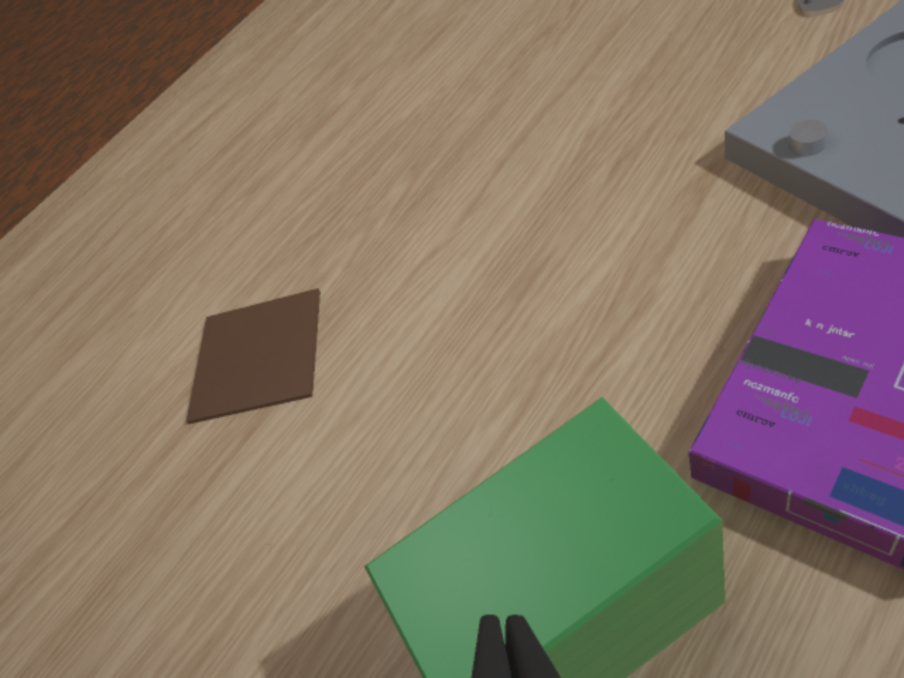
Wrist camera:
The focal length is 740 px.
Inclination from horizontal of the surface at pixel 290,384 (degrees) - 0 degrees
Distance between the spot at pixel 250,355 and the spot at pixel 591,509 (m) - 0.23 m
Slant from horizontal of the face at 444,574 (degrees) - 0 degrees
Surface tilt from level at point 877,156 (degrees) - 0 degrees
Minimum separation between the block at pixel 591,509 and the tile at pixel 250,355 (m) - 0.13 m
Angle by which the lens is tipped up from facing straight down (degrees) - 40 degrees
